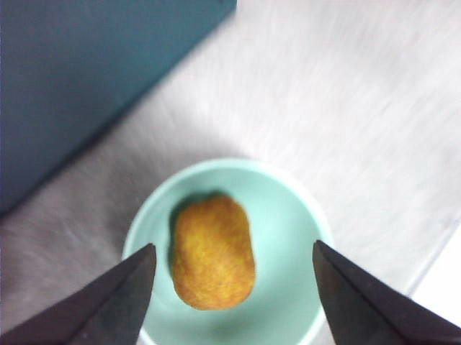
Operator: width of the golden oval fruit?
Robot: approx. 5.1 centimetres
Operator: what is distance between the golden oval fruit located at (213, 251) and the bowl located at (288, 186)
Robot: approx. 6.2 centimetres
